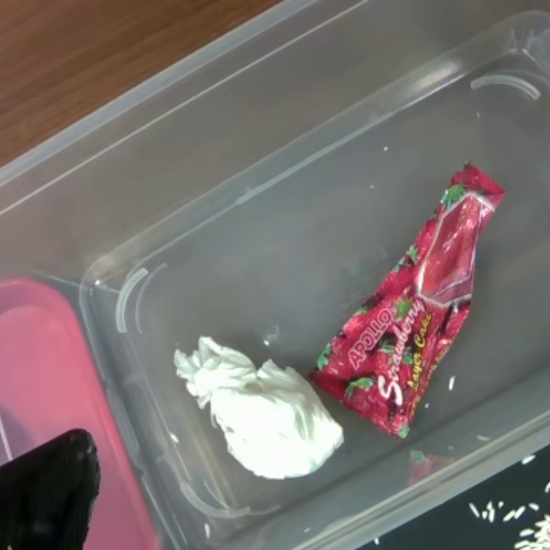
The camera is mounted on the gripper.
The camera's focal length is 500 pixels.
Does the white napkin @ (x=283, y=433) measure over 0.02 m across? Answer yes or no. Yes.
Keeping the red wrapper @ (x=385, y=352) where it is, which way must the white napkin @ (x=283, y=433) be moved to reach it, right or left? right
